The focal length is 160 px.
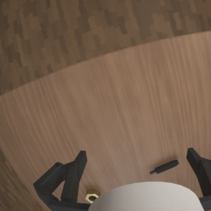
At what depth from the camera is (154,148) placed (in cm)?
24.4

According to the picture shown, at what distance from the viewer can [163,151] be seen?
24.4 centimetres

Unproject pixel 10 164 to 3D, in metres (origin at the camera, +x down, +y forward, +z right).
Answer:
(0.602, 1.449, -1.015)

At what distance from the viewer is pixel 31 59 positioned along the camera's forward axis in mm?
1126

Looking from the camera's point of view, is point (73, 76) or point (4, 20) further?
point (4, 20)

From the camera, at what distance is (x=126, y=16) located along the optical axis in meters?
0.988

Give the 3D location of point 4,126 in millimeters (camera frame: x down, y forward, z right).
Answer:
(37, 255, -182)

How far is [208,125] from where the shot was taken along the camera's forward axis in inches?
8.89

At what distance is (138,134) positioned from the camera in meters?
0.238

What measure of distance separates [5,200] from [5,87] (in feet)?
5.076

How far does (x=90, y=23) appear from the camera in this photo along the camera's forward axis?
1022 mm

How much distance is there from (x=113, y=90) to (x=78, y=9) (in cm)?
102.7

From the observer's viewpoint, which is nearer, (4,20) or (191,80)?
(191,80)

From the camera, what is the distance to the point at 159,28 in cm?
99.2

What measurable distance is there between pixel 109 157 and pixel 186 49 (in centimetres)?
20.0

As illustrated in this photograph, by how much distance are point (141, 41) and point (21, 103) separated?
0.973 meters

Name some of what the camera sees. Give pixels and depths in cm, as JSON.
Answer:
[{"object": "plug", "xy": [164, 167], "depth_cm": 24.2}, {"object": "nut", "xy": [92, 193], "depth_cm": 26.8}]
